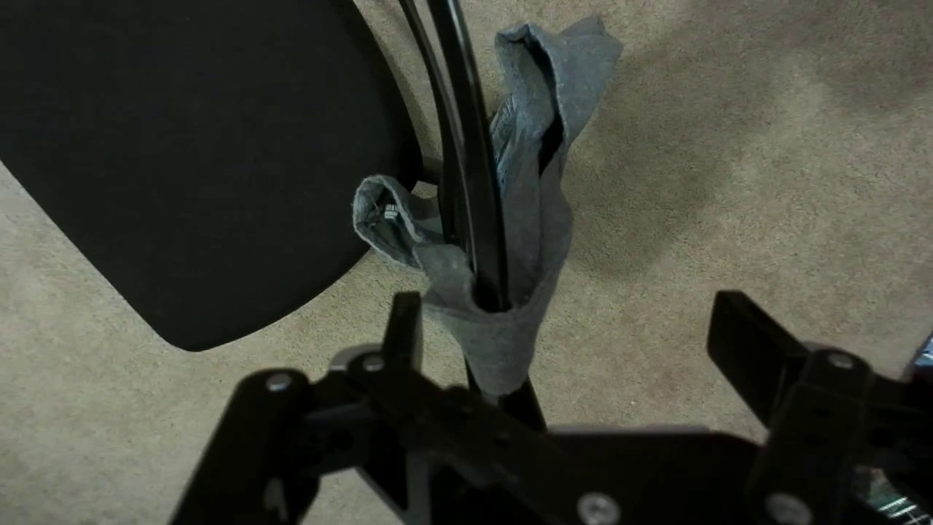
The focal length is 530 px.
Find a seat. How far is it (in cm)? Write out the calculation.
Pixel: (197, 160)
Opposite edges: (12, 175), (429, 175)
Apparent span = 429 - 12 = 417 px
Real span ≈ 46.0 cm
Distance from the camera = focal length × real span / apparent span = 530 × 46.0 / 417 = 58.5 cm
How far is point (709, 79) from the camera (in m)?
0.954
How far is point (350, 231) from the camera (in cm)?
61.7
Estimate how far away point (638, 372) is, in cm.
122.4
